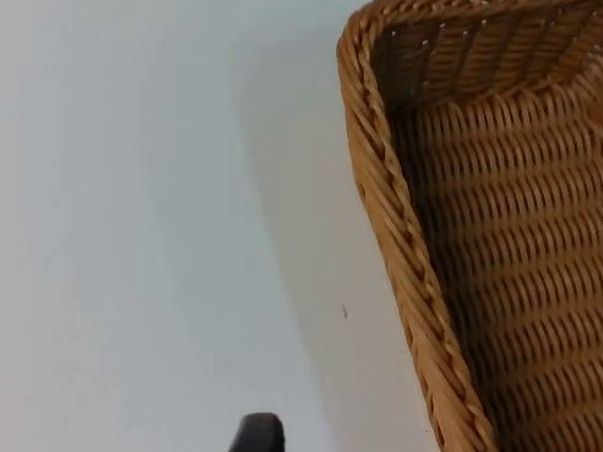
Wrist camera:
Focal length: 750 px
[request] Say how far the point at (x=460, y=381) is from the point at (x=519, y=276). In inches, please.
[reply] 4.4
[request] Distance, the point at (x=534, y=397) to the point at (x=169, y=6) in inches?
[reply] 10.5
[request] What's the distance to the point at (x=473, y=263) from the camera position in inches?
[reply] 14.8
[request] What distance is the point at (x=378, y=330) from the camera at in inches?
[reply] 14.4
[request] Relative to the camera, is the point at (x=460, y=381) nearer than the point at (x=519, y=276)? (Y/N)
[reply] Y
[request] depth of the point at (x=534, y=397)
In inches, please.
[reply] 14.3
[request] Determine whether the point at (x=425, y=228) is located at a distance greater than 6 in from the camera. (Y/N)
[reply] Y
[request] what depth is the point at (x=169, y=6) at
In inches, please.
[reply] 15.4
